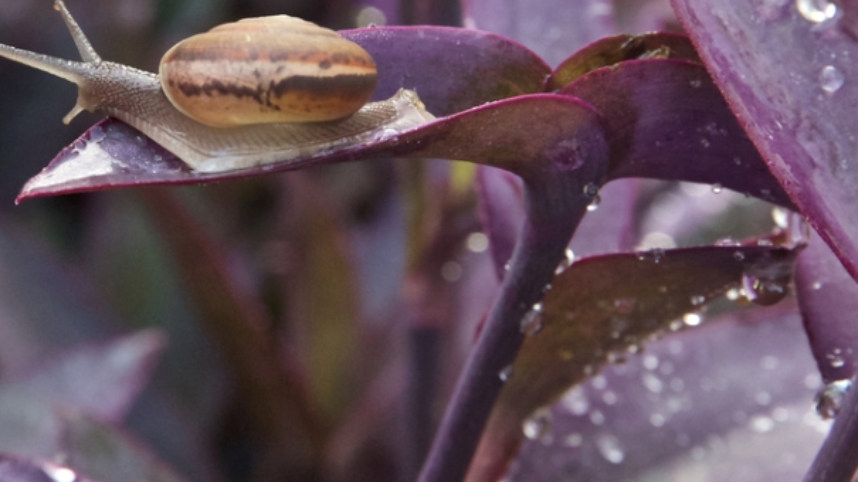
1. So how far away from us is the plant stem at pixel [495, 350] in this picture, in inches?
6.0 inches
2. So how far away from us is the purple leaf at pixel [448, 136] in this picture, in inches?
5.4 inches
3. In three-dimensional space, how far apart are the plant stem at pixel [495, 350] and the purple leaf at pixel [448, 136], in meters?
0.024 meters
